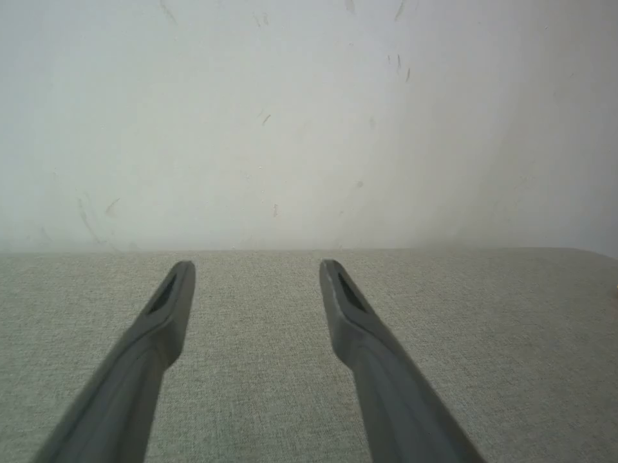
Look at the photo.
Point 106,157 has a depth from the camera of 37cm.
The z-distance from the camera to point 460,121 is 48cm.
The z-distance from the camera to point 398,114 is 45cm.
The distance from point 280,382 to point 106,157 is 35cm.
